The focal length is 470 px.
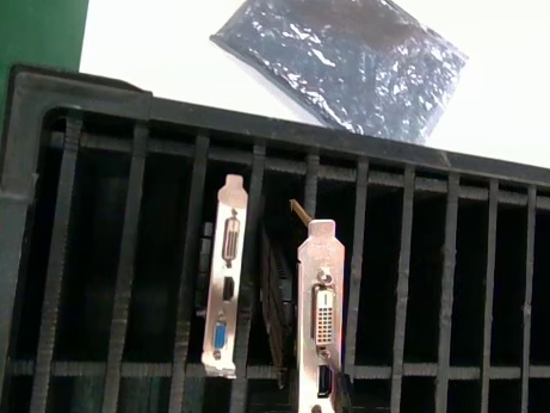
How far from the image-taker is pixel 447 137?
0.506 metres

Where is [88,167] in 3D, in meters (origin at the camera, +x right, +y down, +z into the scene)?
(-0.131, -0.027, 0.334)

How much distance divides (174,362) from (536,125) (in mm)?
489

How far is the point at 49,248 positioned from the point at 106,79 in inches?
4.42

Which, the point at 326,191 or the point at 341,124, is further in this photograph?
the point at 341,124

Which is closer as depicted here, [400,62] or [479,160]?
[479,160]

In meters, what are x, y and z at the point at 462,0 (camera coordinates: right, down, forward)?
(0.215, -0.236, 0.529)

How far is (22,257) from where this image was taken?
259 millimetres

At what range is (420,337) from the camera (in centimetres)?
36.3

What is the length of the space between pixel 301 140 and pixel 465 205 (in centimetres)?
16.2

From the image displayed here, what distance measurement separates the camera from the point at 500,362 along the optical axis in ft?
1.214

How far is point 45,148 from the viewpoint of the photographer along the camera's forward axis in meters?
0.277

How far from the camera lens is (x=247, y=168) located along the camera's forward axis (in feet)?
1.046

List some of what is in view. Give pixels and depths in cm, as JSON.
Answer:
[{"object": "black container", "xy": [28, 284], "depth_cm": 28.2}]

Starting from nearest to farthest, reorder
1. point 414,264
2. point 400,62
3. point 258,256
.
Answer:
point 258,256, point 414,264, point 400,62

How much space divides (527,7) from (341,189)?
0.404 meters

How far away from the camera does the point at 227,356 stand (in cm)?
28.1

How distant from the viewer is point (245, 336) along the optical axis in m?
0.301
